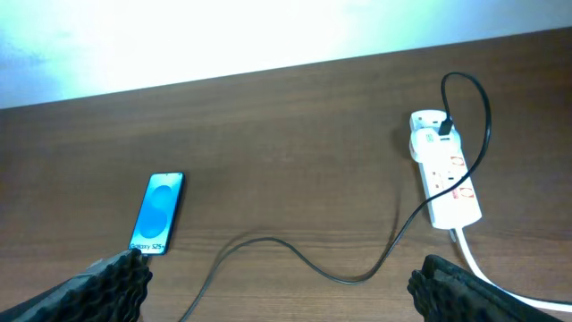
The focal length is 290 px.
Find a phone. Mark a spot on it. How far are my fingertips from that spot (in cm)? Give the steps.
Where the fingertips would meet: at (282, 266), depth ≈ 9.5 cm
Phone: at (159, 205), depth ≈ 54.0 cm
Ahead = object depth - fingertip depth = 54.0 - 9.5 = 44.5 cm
Right of the fingertips ≈ -23.1 cm
Down from the fingertips ≈ 4.9 cm
Straight-line distance = √(ahead² + right² + down²) = √(44.5² + (-23.1)² + 4.9²) = 50.4 cm
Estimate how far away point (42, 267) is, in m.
0.528
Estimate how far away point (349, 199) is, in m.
0.485
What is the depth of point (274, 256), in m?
0.460
